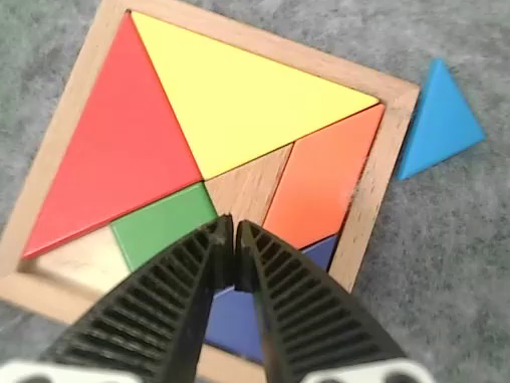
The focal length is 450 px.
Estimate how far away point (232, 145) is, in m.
0.164
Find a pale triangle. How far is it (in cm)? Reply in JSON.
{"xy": [75, 263], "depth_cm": 16.5}
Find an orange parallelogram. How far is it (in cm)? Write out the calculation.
Location: (321, 177)
Opposite edges: (288, 157), (357, 183)
Apparent size = sqrt((357 - 288)^2 + (183 - 157)^2) = 74 px
Real size ≈ 2.6 cm
Depth = focal length * real size / apparent size = 450 * 2.6 / 74 = 15.8 cm
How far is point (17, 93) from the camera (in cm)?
17.8
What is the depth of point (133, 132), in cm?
16.6
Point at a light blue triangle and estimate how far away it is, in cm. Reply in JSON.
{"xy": [441, 122], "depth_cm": 16.4}
